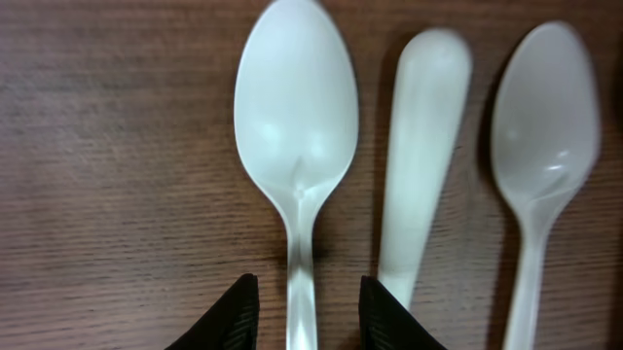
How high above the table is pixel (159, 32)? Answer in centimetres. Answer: about 0.0 centimeters
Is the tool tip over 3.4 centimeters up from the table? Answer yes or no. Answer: no
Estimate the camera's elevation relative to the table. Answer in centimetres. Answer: about 10.1 centimeters
